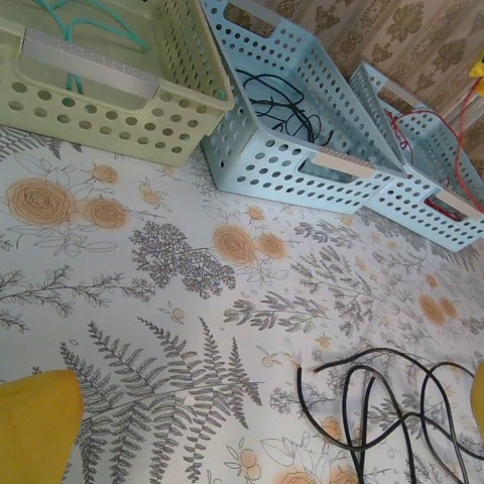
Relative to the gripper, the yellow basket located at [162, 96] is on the left.
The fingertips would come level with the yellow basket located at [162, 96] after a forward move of 22.8 cm.
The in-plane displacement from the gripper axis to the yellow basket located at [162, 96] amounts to 7.9 cm left and 4.4 cm up.
